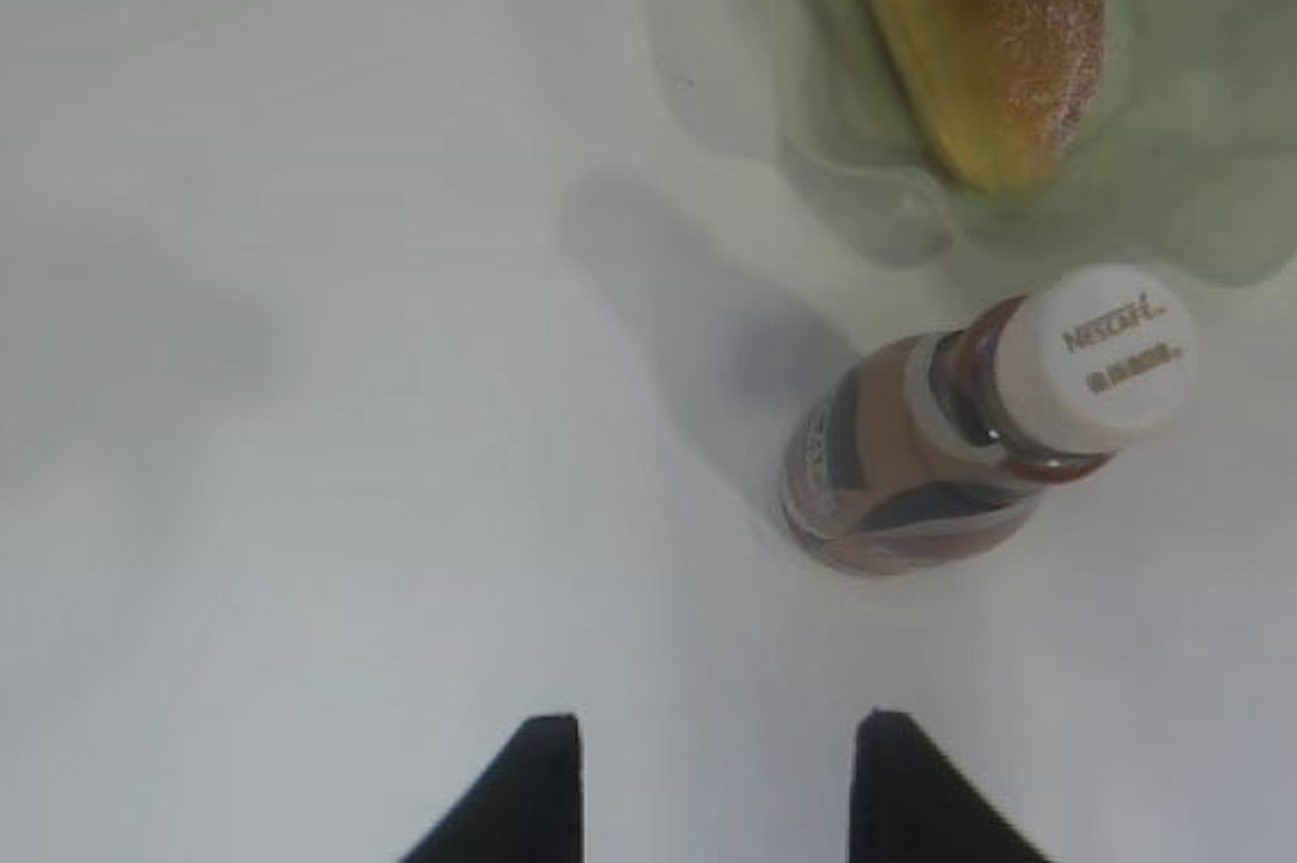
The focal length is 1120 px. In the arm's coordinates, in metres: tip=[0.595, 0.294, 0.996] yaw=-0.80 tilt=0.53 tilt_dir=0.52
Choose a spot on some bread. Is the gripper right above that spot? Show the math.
Bread: pixel (999, 67)
Spot straight below the gripper: (599, 707)
Error right in the image ~ 0.106 m
Error up in the image ~ 0.182 m
Image right, in the arm's axes = (cos(yaw), sin(yaw)) = (cos(-0.80), sin(-0.80)) = (0.697, -0.717)
Image up, in the arm's axes = (-sin(yaw), cos(yaw)) = (0.717, 0.697)
Move = error right * image right + error up * image up = 0.106 * (0.697, -0.717) + 0.182 * (0.717, 0.697) = (0.204, 0.051) m
Goal = tip + move = (0.595, 0.294) + (0.204, 0.051) = (0.799, 0.345) m
Distance to move = sqrt(0.204**2 + 0.051**2) = 0.210 m
Lined up (within 0.02 m)? 0.210 >= 0.02, so no
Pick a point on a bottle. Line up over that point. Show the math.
Bottle: pixel (928, 457)
Spot straight below the gripper: (599, 707)
Error right in the image ~ 0.064 m
Error up in the image ~ 0.059 m
Image right, in the arm's axes = (cos(yaw), sin(yaw)) = (cos(-0.80), sin(-0.80)) = (0.697, -0.717)
Image up, in the arm's axes = (-sin(yaw), cos(yaw)) = (0.717, 0.697)
Move = error right * image right + error up * image up = 0.064 * (0.697, -0.717) + 0.059 * (0.717, 0.697) = (0.087, -0.005) m
Goal = tip + move = (0.595, 0.294) + (0.087, -0.005) = (0.682, 0.289) m
Distance to move = sqrt(0.087**2 + (-0.005)**2) = 0.087 m
Already lined up (within 0.02 m)? 0.087 >= 0.02, so no
